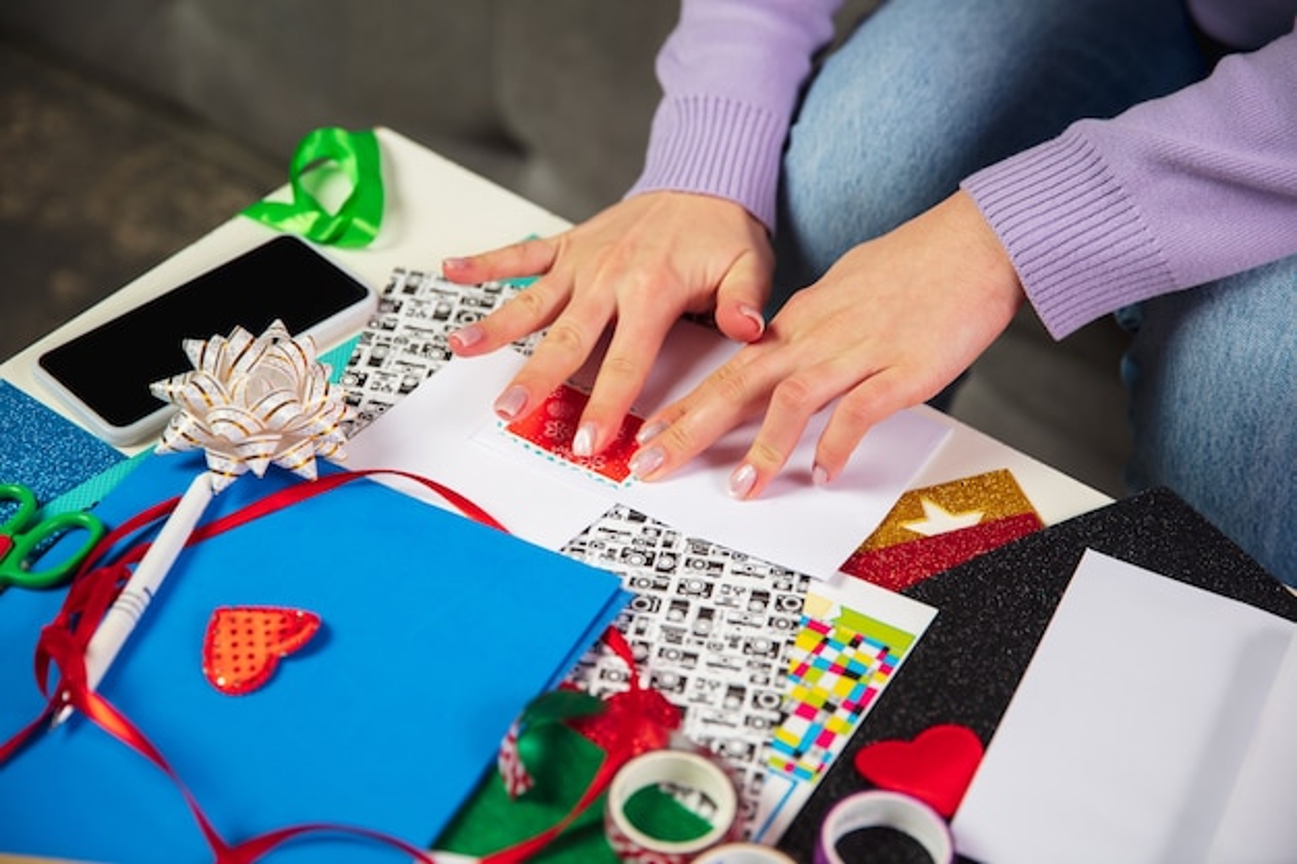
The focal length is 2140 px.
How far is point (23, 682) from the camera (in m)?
0.808
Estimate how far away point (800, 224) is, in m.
1.102
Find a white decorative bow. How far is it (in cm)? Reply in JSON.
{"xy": [255, 405], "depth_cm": 87.1}
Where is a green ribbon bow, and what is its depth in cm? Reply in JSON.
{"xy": [322, 170], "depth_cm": 108.4}
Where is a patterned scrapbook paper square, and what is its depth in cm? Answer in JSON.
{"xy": [562, 434], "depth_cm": 92.8}
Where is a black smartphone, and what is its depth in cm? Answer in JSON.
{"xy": [199, 313], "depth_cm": 96.8}
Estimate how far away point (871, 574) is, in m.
0.875
